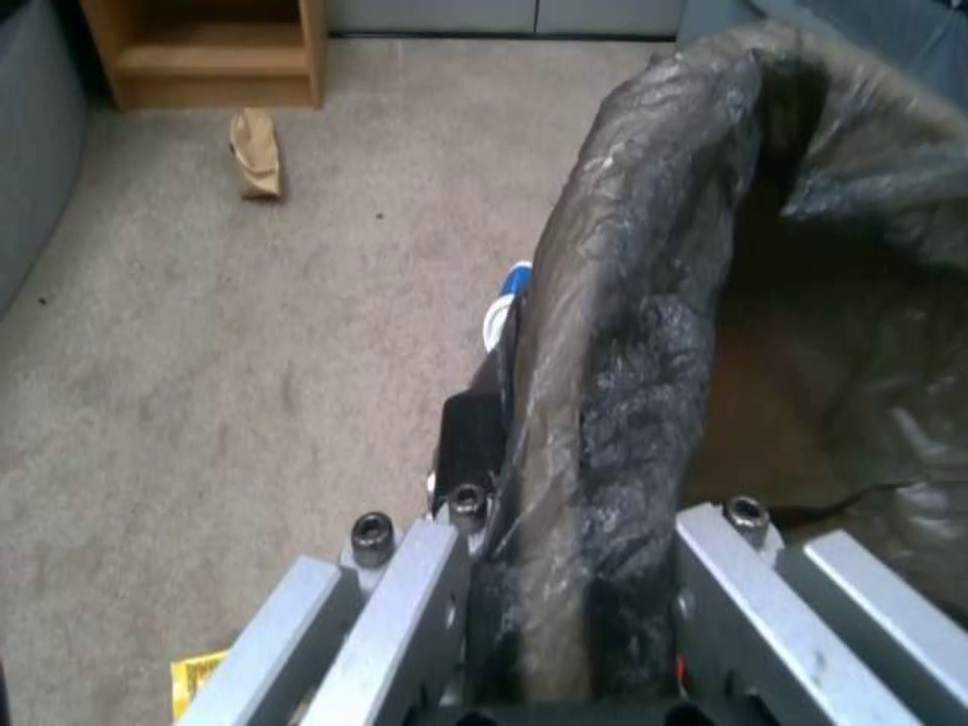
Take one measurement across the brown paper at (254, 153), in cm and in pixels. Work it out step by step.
Physical size ~ 7.7 cm
Edge pixels: (235, 157), (277, 150)
Apparent size = sqrt((277 - 235)**2 + (157 - 150)**2) = 43 px
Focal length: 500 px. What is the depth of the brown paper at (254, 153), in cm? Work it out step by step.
Depth = focal length * physical size / apparent size = 500 * 7.7 / 43 = 89.5 cm
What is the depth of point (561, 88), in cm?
133.7
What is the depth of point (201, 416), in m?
0.663
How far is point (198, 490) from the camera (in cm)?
60.4
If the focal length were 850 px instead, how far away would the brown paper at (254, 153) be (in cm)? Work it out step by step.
Depth = focal length * physical size / apparent size = 850 * 7.7 / 43 = 152.2 cm
